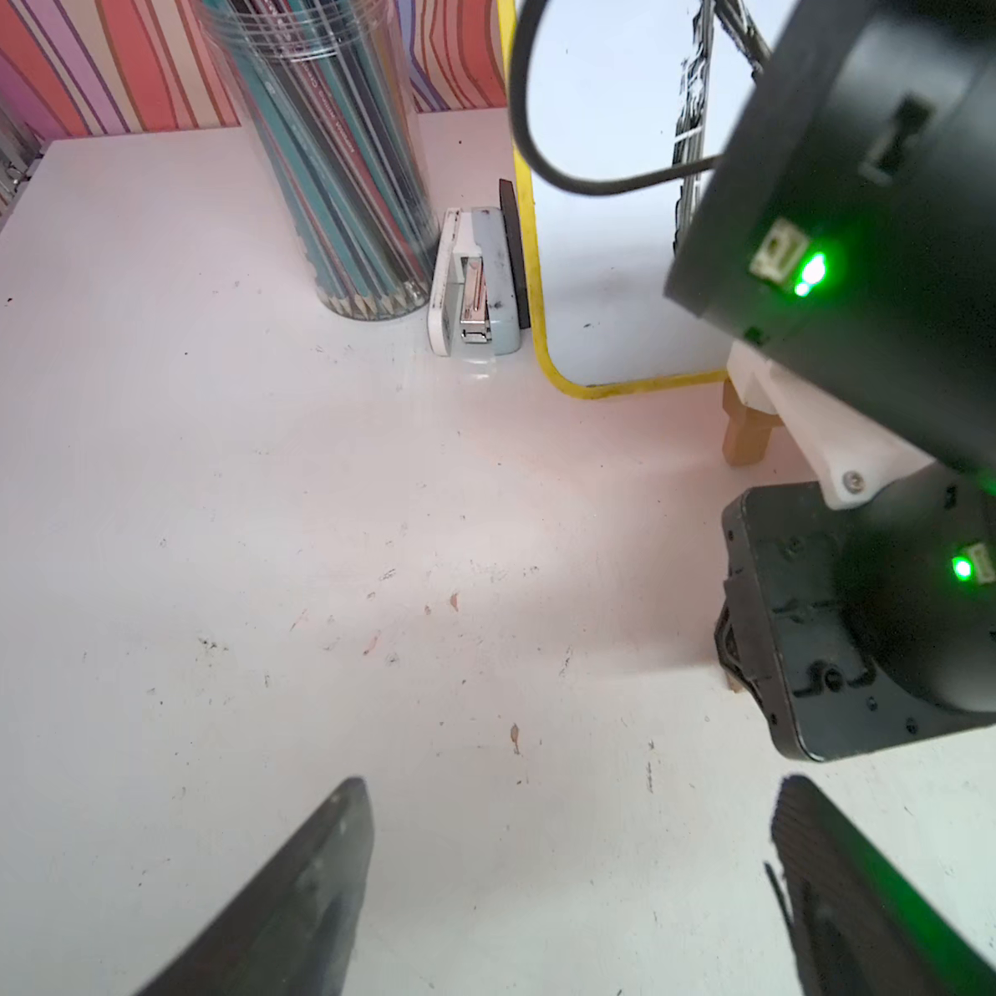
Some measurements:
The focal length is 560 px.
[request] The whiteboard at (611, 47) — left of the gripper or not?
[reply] Nope
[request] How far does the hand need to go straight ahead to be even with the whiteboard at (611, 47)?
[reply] Around 6.6 in
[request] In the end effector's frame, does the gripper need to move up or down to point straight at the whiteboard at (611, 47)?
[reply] Up
